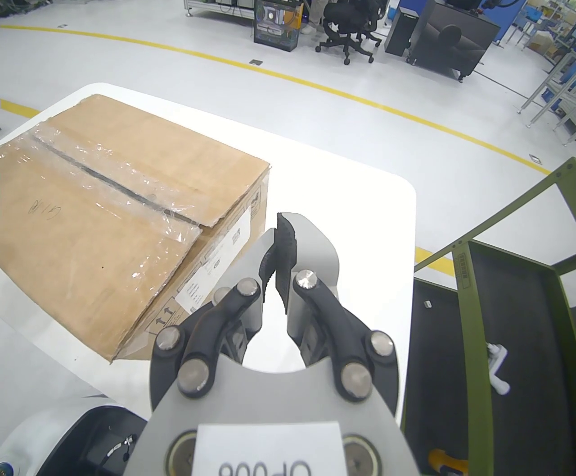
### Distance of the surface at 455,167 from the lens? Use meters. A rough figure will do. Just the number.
1.57

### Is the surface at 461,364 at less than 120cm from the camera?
Yes.

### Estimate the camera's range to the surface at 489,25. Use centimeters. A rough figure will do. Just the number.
202

